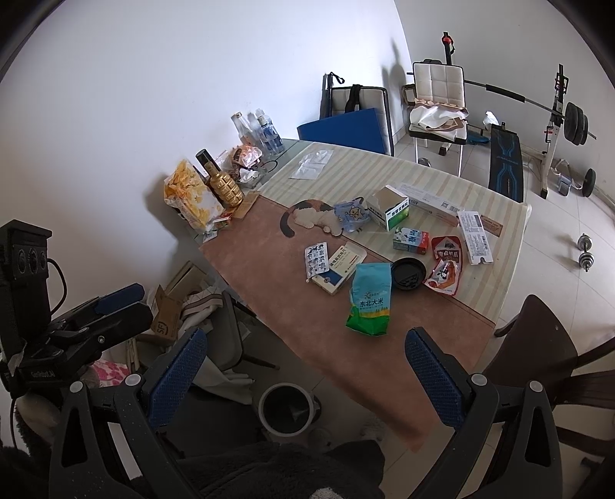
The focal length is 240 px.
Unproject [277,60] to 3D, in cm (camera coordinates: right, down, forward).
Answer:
(-14.1, -98.8, 85.3)

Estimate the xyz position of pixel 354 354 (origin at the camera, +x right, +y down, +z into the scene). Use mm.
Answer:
(98, 191, 452)

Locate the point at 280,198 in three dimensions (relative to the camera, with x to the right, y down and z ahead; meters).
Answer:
(-0.090, -0.219, 0.811)

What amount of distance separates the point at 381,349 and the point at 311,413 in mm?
551

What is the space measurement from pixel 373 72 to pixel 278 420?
2223 millimetres

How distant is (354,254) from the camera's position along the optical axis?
1.881ft

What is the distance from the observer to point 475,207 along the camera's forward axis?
522 millimetres

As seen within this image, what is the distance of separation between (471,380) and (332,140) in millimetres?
1295

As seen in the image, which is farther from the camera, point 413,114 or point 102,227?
point 413,114

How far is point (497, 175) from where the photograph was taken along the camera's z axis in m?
1.162

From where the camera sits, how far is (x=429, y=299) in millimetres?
456

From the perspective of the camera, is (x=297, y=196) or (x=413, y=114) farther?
(x=413, y=114)

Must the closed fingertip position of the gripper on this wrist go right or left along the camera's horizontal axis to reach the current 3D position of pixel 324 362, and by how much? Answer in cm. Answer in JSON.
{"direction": "right", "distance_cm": 3.7}

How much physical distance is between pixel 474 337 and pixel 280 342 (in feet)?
3.507

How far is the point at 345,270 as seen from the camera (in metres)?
0.559

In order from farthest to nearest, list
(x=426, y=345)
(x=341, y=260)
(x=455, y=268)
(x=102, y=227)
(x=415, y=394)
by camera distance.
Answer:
(x=102, y=227), (x=341, y=260), (x=455, y=268), (x=415, y=394), (x=426, y=345)

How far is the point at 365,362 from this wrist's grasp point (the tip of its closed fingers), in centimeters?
36.7

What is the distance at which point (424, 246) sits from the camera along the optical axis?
0.499 metres

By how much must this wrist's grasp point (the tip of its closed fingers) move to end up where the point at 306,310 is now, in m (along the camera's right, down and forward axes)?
(0.000, 0.078, 0.416)

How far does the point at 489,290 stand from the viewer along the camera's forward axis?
0.408m

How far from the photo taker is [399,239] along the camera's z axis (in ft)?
1.733

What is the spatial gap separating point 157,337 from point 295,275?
2.111 feet

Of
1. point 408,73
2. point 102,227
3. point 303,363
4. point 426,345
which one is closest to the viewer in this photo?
point 426,345

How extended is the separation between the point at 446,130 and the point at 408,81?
97.1cm

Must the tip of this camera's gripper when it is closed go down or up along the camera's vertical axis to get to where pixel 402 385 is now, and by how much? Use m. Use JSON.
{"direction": "down", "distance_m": 0.202}

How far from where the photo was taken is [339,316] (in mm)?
511
